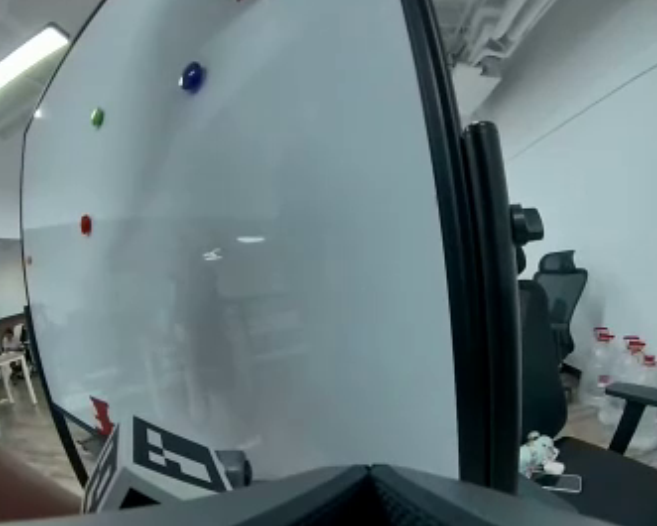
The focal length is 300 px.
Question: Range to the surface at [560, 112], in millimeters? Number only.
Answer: 1864

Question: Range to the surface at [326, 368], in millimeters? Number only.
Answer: 220

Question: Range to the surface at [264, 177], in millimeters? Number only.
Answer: 246

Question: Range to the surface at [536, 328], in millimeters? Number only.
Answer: 884

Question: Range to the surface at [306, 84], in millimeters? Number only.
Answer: 226

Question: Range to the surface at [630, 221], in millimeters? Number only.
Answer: 1350

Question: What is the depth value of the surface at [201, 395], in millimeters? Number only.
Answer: 302

